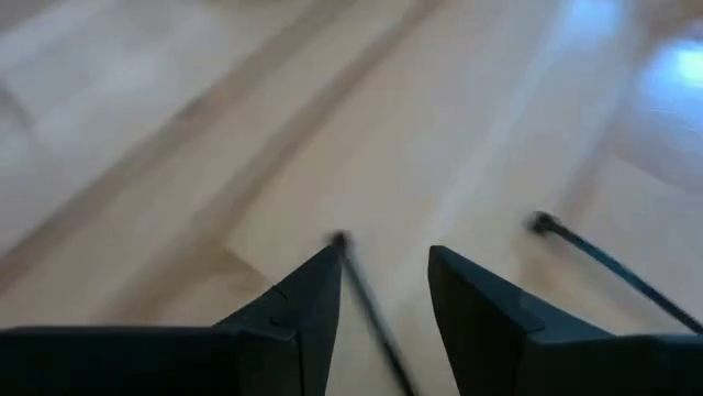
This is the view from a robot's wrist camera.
Figure out the depth difference between the point at (105,31) and the closer point at (88,308)
Answer:
The gap is 6.7 cm.
Report the point-to-point distance between the point at (88,308) and the point at (382,97).
Answer:
It comes to 15.1 cm.
I'm trying to tell which is farther from the camera, the point at (500,341) or the point at (153,125).
Answer:
The point at (153,125) lies farther out.
what depth is the point at (382,97) at
Answer:
Close to 17.8 cm.
How far does the camera sit from the point at (441,194)?
Answer:
About 15.3 cm from the camera.
What's the distance from my viewpoint to the point at (107,271)?
Answer:
About 13.1 cm from the camera.
